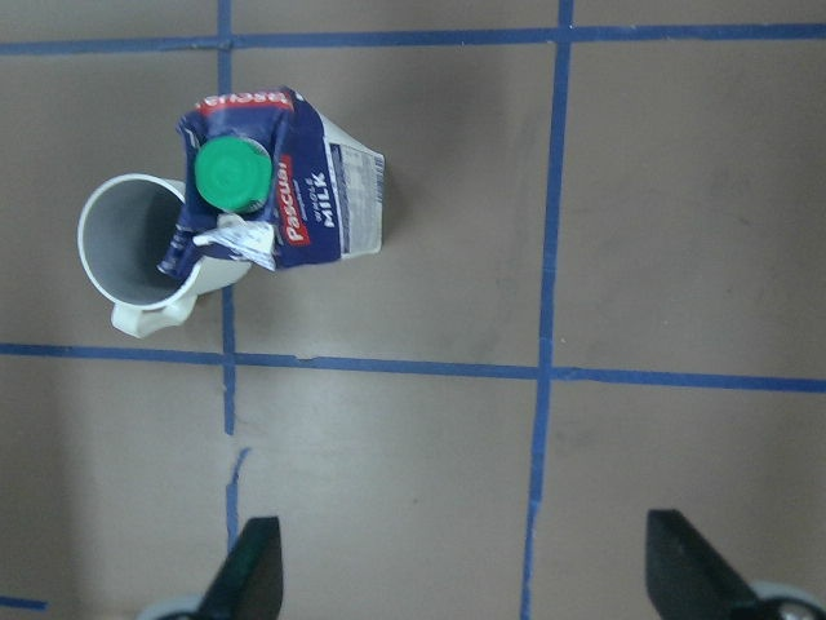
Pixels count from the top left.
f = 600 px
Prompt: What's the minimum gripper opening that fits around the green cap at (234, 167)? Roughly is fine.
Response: The green cap at (234, 167) is approximately 3 cm in width.

